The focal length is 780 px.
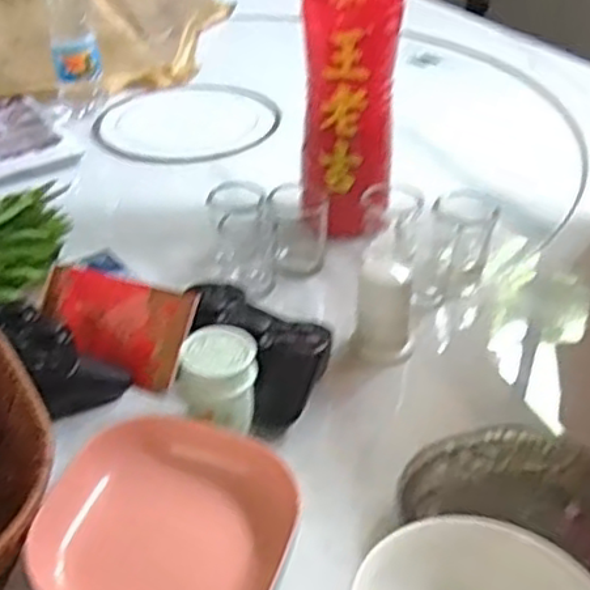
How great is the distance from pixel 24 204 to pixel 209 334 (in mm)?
282

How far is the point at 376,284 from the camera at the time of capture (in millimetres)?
625

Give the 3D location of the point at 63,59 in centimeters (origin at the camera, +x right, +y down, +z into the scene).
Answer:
(-31.9, -32.5, 102.9)

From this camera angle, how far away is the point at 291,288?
0.73m

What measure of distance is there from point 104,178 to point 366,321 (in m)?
0.68

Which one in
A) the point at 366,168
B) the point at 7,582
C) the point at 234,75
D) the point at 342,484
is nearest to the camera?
the point at 7,582

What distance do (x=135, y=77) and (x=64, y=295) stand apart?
2.024 feet

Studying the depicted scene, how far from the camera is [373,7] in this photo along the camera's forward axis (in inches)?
26.25

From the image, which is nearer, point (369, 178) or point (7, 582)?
point (7, 582)

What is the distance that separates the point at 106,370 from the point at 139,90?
686mm

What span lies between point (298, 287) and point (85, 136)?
49.4 cm

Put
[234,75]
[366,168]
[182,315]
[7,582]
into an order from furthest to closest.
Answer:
1. [234,75]
2. [366,168]
3. [182,315]
4. [7,582]

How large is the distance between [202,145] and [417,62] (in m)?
0.38

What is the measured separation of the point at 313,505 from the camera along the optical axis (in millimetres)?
529

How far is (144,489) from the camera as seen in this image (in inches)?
19.04

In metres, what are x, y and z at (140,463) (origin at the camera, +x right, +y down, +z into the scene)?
(-0.098, 0.106, 0.491)

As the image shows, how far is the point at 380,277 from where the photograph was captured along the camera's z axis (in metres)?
0.62

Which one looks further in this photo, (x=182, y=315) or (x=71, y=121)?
(x=71, y=121)

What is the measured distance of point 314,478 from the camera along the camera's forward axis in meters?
0.55

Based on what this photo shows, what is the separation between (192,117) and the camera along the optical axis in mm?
1158

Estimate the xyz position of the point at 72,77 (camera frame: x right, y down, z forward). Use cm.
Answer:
(-30.8, -30.1, 103.7)

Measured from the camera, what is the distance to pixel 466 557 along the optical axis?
416 millimetres

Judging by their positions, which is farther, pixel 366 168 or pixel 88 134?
pixel 88 134
